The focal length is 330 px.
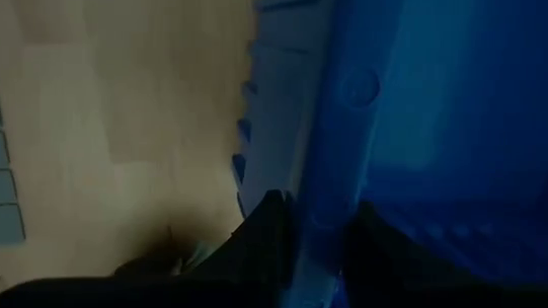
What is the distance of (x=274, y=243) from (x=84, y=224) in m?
0.284

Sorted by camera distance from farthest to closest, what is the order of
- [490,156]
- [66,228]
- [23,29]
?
1. [490,156]
2. [66,228]
3. [23,29]

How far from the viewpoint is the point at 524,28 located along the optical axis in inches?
12.94

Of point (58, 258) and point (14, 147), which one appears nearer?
point (14, 147)

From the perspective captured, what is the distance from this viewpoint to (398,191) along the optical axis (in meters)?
0.348

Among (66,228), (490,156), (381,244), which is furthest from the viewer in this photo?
(490,156)

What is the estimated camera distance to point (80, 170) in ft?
0.909

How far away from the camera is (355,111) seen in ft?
0.275

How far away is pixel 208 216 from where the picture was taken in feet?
1.077

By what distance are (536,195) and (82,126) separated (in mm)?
511

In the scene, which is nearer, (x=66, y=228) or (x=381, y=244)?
(x=381, y=244)

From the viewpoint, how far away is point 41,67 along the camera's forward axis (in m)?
0.242

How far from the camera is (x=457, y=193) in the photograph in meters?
0.369

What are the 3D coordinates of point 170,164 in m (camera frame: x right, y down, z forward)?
(-0.093, 0.010, 0.298)

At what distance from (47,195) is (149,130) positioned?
101 mm

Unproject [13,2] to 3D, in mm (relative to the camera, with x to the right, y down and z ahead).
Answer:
(-178, -103, 223)

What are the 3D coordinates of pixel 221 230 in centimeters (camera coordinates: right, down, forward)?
(-5.4, 7.8, 33.9)

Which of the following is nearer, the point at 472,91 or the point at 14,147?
the point at 14,147

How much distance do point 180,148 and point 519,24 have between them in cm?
35.6

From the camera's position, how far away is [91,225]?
29.7cm

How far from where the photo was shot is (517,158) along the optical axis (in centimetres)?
38.0

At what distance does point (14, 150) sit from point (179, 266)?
0.165 m

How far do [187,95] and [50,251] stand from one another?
18.8cm
